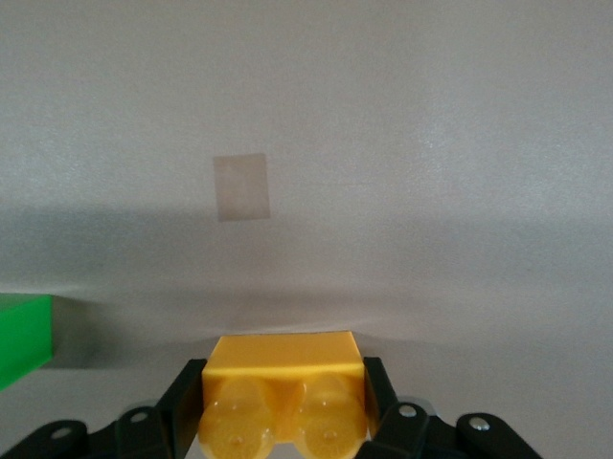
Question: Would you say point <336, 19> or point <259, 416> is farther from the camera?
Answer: Point <336, 19>.

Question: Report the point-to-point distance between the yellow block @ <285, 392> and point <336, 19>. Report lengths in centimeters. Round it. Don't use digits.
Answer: Sixteen centimetres.

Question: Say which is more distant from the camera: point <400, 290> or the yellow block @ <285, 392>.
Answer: Point <400, 290>.

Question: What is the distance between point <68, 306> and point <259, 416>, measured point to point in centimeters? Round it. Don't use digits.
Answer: Eleven centimetres.

